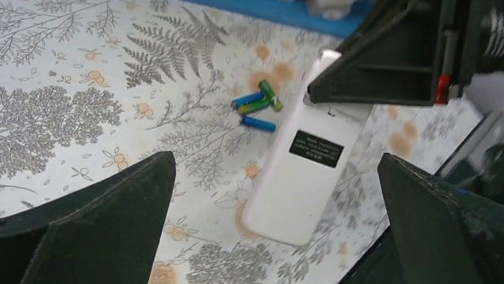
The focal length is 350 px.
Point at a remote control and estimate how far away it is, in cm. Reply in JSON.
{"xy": [292, 193], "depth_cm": 24.4}
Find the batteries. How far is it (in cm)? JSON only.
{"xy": [254, 104], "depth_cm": 42.3}
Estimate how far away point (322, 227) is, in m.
0.40
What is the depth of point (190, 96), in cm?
40.1
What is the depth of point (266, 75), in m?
0.47
